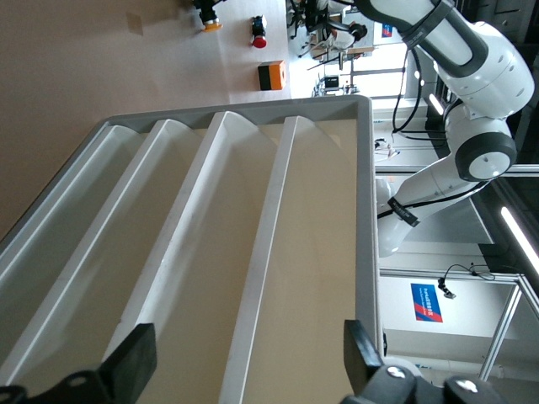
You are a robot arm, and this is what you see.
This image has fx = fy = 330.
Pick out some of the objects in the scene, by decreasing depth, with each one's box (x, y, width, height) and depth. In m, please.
orange black box: [258, 61, 28, 30]; 0.950 m
gray plastic divided bin: [0, 96, 379, 308]; 0.234 m

